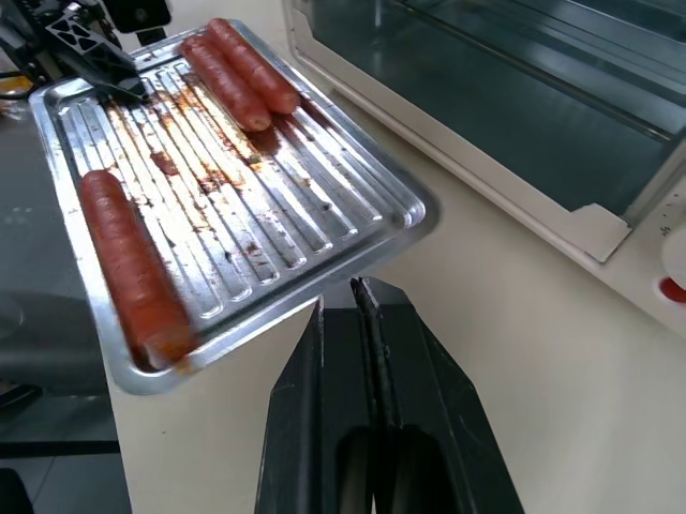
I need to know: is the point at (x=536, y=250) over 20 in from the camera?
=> no
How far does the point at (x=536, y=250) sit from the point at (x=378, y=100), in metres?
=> roughly 0.121 m
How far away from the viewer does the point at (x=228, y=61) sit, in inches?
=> About 11.0 in from the camera.
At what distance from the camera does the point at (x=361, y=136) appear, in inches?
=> The camera is 10.0 in from the point at (x=361, y=136).
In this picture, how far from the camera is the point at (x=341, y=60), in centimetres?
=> Roughly 25.6 cm from the viewpoint.
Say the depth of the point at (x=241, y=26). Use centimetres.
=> Somewhere near 33.4 cm.
